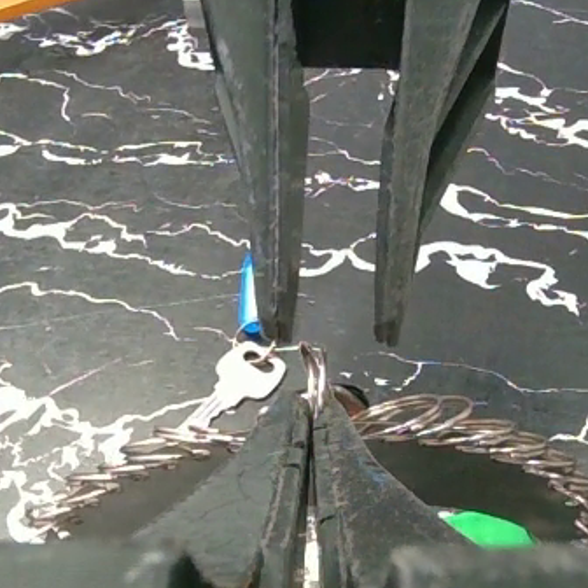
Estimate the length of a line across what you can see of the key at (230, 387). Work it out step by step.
True size ≈ 4.4 cm
Edges: (185, 426), (272, 353)
Size in pixels = √((272 − 185)² + (426 − 353)²) = 114 px
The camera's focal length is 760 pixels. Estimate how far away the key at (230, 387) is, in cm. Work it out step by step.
Depth = focal length × true size ÷ size in pixels = 760 × 4.4 ÷ 114 = 29.3 cm
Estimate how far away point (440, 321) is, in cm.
30.4
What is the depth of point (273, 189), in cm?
14.2
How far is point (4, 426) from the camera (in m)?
0.287
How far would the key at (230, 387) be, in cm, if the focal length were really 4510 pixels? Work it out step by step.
Depth = focal length × true size ÷ size in pixels = 4510 × 4.4 ÷ 114 = 174.1 cm
